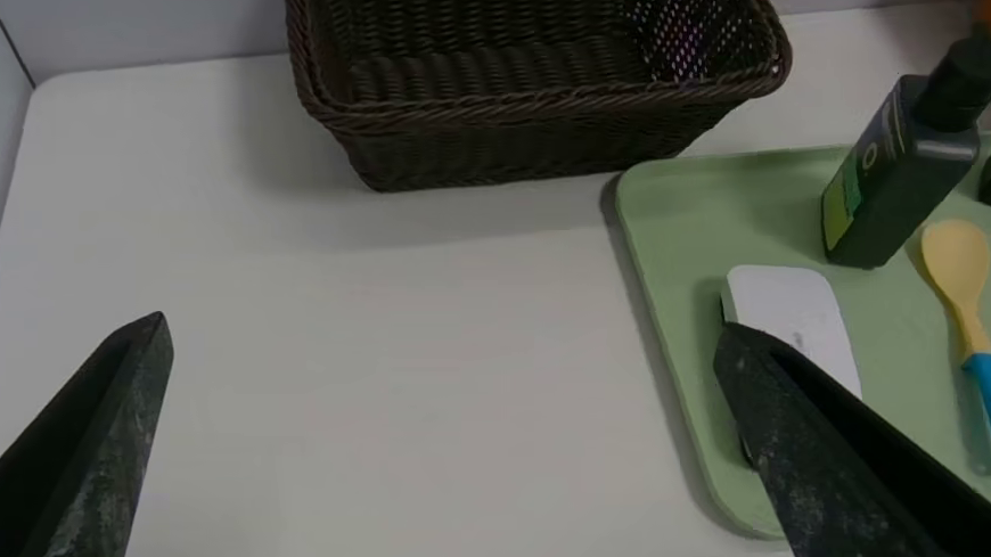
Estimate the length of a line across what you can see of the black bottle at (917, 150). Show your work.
Actual size: about 5.9 cm
Endpoints: (871, 119), (961, 180)
Size in the image = sqrt((961 - 871)^2 + (180 - 119)^2) = 109 px
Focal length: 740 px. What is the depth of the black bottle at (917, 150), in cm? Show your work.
Depth = focal length * actual size / size in the image = 740 * 5.9 / 109 = 40.1 cm
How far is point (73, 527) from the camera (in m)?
0.08
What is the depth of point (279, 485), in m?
0.41
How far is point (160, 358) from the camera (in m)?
0.12
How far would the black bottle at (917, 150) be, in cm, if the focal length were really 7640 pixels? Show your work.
Depth = focal length * actual size / size in the image = 7640 * 5.9 / 109 = 413.5 cm
